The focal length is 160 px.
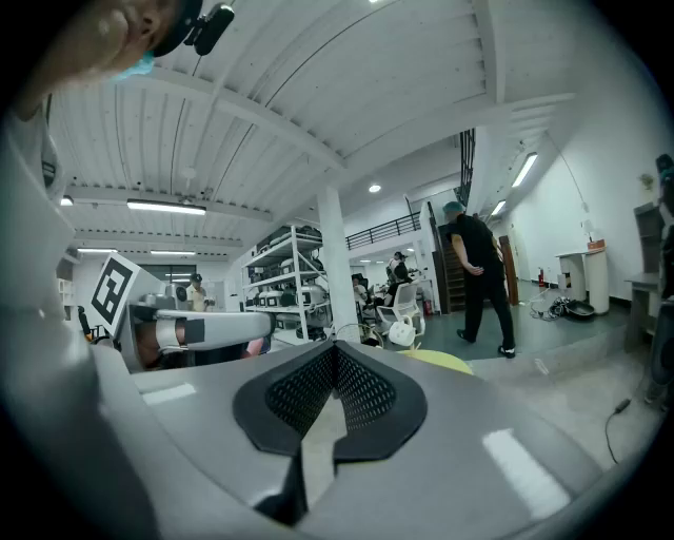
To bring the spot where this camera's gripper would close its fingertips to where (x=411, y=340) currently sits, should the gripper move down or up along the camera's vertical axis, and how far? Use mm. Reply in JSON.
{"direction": "down", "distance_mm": 284}

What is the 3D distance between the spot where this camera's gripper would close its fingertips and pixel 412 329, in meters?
0.667

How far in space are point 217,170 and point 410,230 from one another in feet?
24.652

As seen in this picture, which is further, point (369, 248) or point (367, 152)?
point (369, 248)

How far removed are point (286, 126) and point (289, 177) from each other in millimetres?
937

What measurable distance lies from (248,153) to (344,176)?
125.0 cm

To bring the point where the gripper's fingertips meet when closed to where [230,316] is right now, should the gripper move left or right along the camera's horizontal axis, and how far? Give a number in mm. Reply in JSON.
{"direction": "left", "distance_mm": 86}

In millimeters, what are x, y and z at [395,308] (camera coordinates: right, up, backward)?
(753, -569, -1933)

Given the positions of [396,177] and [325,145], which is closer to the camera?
[325,145]

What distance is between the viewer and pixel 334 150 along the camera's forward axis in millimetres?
1743

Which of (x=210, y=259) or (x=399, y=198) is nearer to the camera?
(x=210, y=259)

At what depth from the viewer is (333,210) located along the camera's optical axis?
2.106m

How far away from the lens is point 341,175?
196.7cm

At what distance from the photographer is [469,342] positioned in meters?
1.469

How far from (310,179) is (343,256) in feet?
4.308

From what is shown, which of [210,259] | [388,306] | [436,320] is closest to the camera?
[388,306]

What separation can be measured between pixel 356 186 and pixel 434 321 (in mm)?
6549

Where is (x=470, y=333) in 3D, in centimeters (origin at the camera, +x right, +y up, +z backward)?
(157.1, -81.9, -145.5)

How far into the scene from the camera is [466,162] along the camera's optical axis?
3122mm

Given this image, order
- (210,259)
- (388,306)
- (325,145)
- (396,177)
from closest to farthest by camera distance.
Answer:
(325,145)
(388,306)
(210,259)
(396,177)

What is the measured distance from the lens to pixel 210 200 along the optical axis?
2.128m

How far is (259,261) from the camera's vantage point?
255.8cm

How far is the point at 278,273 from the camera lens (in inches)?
89.47

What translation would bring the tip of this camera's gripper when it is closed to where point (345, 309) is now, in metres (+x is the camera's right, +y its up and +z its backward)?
(0.119, -0.514, -1.832)

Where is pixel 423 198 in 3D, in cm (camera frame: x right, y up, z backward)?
(458.3, 345.6, -740.7)

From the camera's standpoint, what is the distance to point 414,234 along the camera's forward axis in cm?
670.1

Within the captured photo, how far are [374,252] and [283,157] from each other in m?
6.756
